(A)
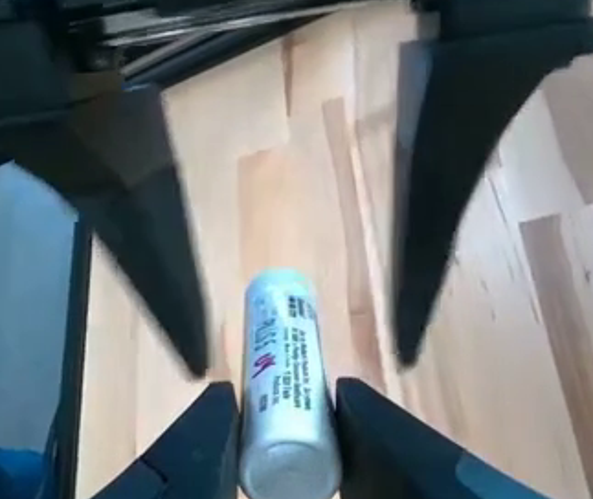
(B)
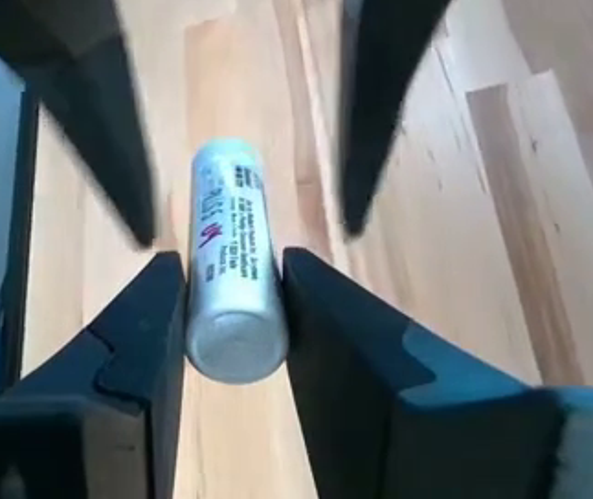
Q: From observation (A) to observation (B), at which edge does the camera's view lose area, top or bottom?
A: Top.
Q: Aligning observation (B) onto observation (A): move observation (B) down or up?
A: Down.
